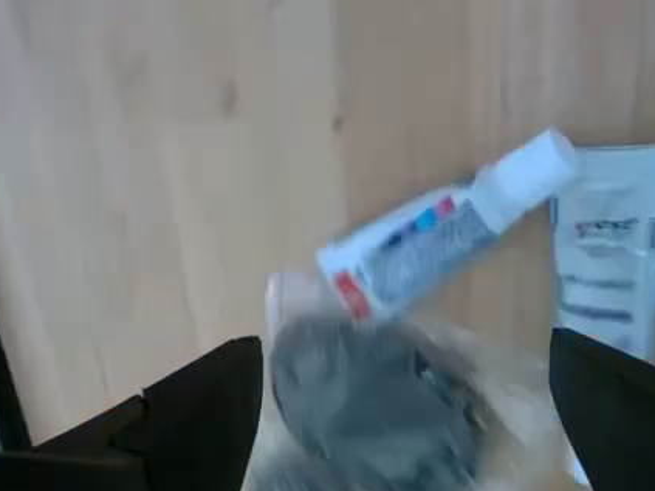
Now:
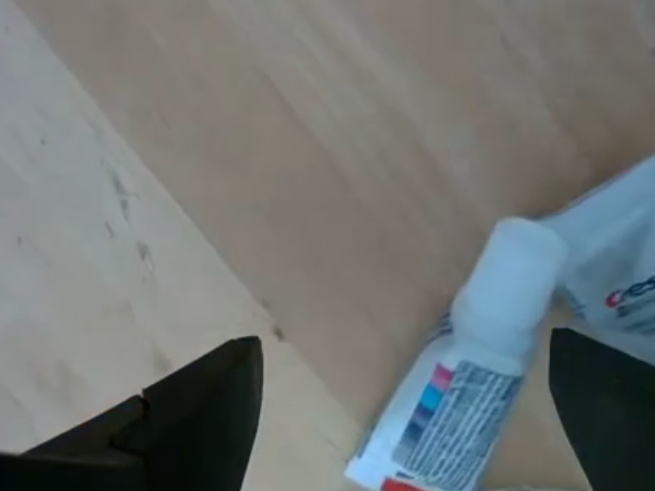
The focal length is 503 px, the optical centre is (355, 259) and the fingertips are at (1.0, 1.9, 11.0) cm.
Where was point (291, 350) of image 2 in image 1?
[338, 142]
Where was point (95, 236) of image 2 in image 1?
out of view
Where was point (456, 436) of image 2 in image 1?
[421, 258]
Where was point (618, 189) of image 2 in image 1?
[636, 156]
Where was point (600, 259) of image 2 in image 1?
[592, 197]
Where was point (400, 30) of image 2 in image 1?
out of view
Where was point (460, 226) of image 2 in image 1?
[520, 121]
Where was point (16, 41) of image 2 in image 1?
out of view
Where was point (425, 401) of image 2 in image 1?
[419, 220]
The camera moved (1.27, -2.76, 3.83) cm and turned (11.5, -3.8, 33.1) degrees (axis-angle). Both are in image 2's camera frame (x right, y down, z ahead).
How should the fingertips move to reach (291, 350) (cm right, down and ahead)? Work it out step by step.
In image 1: (338, 142)
Lens distortion: small
Without the rotation = (338, 142) rotated by (-11.5, 3.8, -33.1) degrees = (338, 258)
Parallax in y = 258 - 350 = -92 px
Pixels from centre = 258 - 259 = -1 px
Depth = (focal length * move down - pixels from centre * move ahead) / parallax = (503 * (-2.76) - (-1) * 3.83) / (-92) = (-1388.28 - (-3.83)) / (-92) = -1384.45 / (-92) = 15.0 cm
Right of the camera = (x - centre x) * depth / focal length = (291 - 355) * 15.0 / 503 = -1.9 cm
Down from the camera = (y - centre y) * depth / focal length = (350 - 259) * 15.0 / 503 = 2.7 cm
Offset = (right, down, depth) - fingertips = (-1.9, 2.7, 15.0) - (1.0, 1.9, 11.0) = (-2.9, 0.8, 4.0) cm
Between the fingers? no
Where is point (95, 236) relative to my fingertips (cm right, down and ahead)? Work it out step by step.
In image 1: out of view, so can't triangulate
Depth ≈ 15.8 cm
Right of the camera = (x - centre x) * depth / focal length = (95 - 355) * 15.8 / 503 = -8.2 cm
Down from the camera = (y - centre y) * depth / focal length = (236 - 259) * 15.8 / 503 = -0.7 cm
Offset = (right, down, depth) - fingertips = (-8.2, -0.7, 15.8) - (1.0, 1.9, 11.0) = (-9.2, -2.6, 4.8) cm
Between the fingers? no
